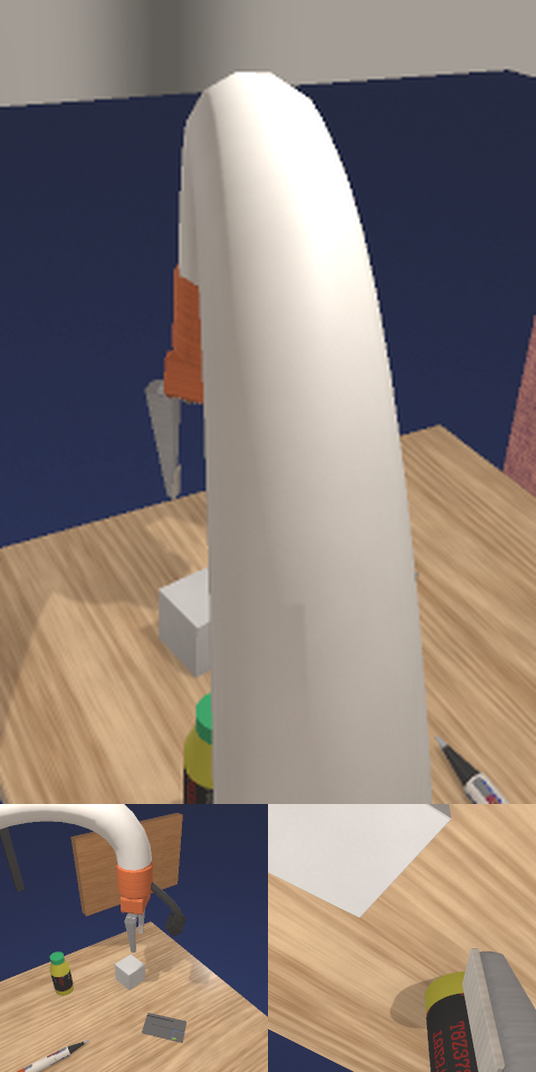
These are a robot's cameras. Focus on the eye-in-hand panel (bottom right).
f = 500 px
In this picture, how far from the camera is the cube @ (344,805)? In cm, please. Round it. 15
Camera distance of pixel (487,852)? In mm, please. 228
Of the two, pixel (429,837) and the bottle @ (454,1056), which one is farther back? bottle @ (454,1056)
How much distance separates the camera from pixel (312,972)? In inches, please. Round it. 11
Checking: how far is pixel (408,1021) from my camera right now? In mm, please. 320
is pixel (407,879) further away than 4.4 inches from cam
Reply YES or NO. YES
